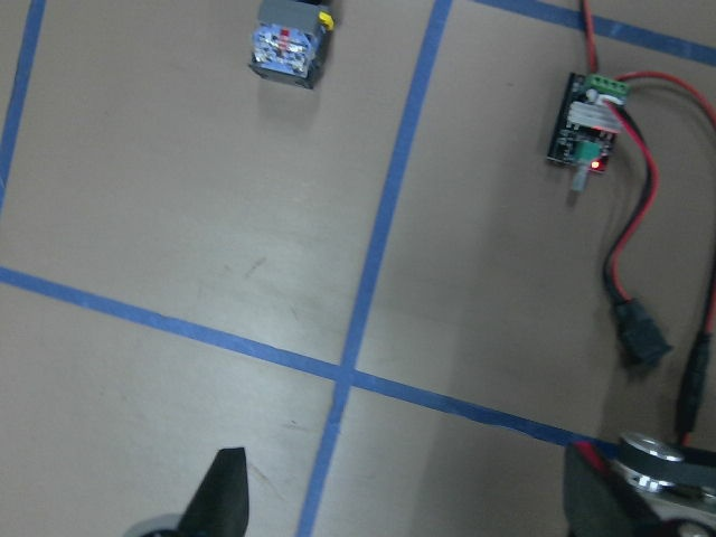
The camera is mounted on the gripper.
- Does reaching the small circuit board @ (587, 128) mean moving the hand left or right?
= right
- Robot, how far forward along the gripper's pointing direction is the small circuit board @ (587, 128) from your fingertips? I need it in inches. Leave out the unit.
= 6
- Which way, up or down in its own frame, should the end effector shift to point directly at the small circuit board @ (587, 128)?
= up
